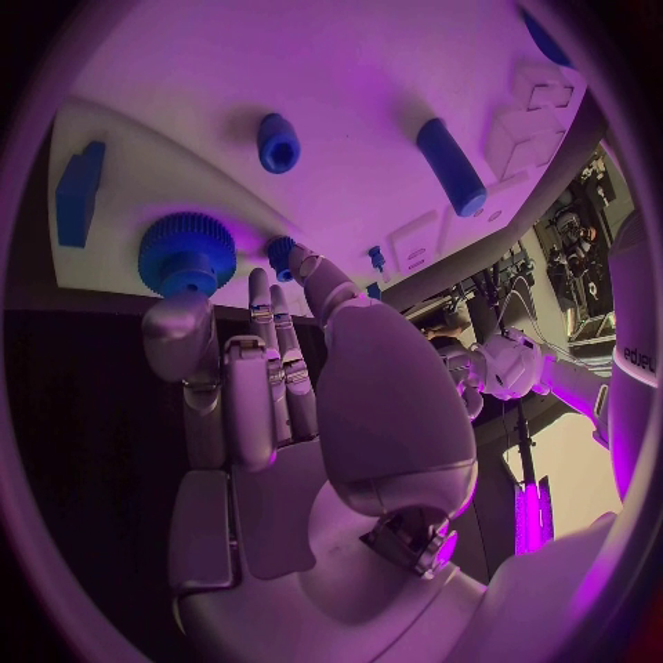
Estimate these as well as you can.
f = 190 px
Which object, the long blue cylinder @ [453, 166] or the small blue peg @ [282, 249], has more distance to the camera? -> The small blue peg is deeper.
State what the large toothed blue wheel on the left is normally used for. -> It meshes with other toothed wheels to pass on rotation.
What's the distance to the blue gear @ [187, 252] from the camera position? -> Estimated at 0.080 m.
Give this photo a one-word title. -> Assembly
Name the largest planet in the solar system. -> Jupiter
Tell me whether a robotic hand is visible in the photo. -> Yes, a robotic hand is visible.
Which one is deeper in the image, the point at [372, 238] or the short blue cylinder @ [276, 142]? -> the point at [372, 238]
